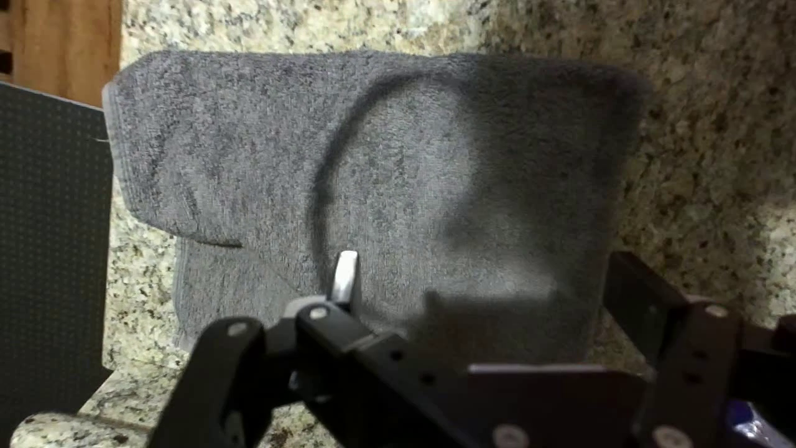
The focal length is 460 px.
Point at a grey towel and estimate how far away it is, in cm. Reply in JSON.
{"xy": [249, 137], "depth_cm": 37.2}
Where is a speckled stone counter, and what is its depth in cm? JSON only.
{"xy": [716, 156], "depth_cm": 37.8}
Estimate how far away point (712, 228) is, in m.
0.40
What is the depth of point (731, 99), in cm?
36.2
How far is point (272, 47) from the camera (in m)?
0.35
